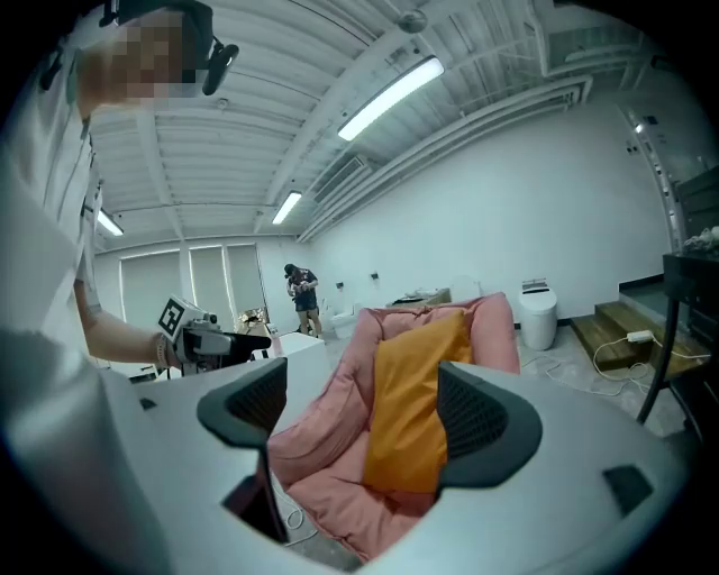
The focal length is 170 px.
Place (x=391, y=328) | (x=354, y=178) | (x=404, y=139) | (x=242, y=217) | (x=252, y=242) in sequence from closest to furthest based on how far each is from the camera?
1. (x=391, y=328)
2. (x=404, y=139)
3. (x=354, y=178)
4. (x=242, y=217)
5. (x=252, y=242)

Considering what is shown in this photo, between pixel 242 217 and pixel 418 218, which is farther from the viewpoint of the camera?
pixel 242 217

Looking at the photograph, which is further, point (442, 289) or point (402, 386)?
point (442, 289)

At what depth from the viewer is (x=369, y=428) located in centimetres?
52.9

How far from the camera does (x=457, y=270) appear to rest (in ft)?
6.88

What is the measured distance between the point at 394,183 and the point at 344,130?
137.0 cm

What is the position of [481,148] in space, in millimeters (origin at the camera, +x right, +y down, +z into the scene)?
(1575, -1716, 1559)

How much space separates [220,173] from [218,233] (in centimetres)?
185.6

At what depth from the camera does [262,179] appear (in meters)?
2.19

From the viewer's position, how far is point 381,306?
318.4cm

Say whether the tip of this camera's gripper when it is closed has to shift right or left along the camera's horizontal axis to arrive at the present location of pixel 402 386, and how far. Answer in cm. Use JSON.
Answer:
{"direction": "right", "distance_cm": 13.2}

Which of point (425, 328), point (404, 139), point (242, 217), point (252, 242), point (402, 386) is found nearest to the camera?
point (402, 386)

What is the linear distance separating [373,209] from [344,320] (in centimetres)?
219.5

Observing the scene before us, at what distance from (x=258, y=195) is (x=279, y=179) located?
76.7 centimetres

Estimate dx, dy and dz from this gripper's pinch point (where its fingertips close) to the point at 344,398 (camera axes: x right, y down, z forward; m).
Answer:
(-0.047, 0.374, 0.442)

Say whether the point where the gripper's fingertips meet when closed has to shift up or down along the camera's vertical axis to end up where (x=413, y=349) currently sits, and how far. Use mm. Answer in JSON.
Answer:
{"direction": "down", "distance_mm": 162}

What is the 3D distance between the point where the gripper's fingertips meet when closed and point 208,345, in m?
0.24

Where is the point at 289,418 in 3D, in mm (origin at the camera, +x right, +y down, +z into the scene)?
(-550, 1078, 1067)

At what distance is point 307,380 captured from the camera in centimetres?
124.1

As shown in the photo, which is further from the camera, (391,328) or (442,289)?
(442,289)

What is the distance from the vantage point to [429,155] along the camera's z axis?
6.450 feet

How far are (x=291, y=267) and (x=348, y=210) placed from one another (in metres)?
1.70

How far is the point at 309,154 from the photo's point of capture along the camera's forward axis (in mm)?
1965

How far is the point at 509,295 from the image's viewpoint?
1.64 m

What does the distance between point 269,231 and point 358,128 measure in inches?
134.40

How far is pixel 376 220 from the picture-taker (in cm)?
300.6

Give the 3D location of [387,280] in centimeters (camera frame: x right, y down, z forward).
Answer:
(50.1, -2.9, 300.9)
